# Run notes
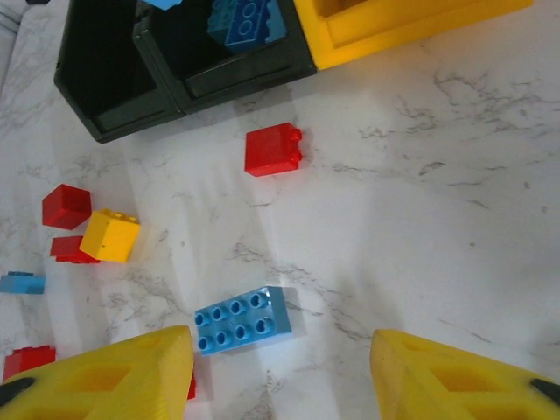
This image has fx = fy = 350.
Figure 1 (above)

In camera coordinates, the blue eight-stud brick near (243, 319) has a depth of 225 millimeters.
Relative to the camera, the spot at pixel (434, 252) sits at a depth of 194 millimeters.
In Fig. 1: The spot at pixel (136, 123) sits 314 millimeters from the camera.
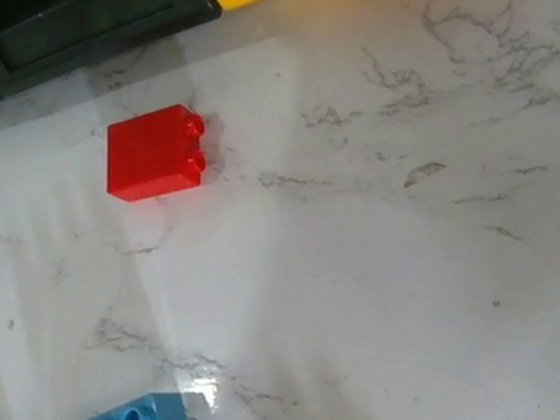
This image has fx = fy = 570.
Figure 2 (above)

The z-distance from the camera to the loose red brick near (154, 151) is 236 millimeters.
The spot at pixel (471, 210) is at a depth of 195 millimeters.
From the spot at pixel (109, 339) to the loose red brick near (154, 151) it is 83 millimeters.
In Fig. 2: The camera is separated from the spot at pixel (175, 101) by 259 millimeters.
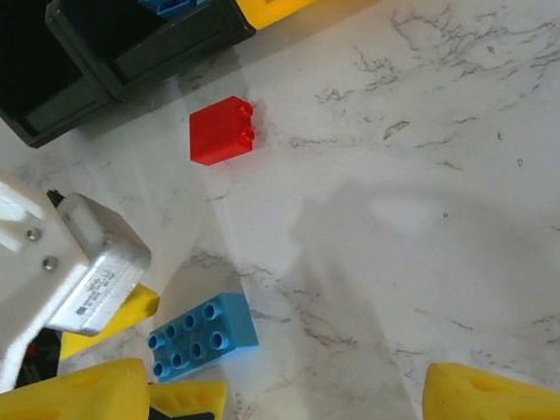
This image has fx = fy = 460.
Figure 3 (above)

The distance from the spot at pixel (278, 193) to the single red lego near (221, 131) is 53 millimeters.
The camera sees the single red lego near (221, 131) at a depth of 273 millimeters.
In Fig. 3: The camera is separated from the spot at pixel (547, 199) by 181 millimeters.
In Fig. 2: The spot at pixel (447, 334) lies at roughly 186 millimeters from the camera.
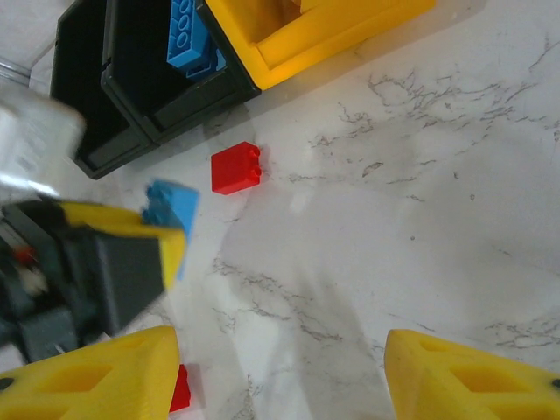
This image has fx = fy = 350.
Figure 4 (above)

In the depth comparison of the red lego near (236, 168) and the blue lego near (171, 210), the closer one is the blue lego.
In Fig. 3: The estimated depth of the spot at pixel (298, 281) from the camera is 242 millimeters.
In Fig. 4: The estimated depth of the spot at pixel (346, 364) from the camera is 203 millimeters.
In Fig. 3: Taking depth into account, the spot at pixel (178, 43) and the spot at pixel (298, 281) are 161 millimeters apart.
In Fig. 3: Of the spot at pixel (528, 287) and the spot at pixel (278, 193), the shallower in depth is the spot at pixel (528, 287).
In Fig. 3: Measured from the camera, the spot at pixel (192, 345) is 246 millimeters away.
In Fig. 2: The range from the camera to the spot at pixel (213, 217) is 234 millimeters.
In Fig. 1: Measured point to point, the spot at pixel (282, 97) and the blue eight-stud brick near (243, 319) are 172 millimeters apart.
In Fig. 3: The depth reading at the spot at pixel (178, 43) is 277 millimeters.
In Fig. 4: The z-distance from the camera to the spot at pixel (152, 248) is 188 millimeters.
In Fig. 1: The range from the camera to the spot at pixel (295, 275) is 234 millimeters.
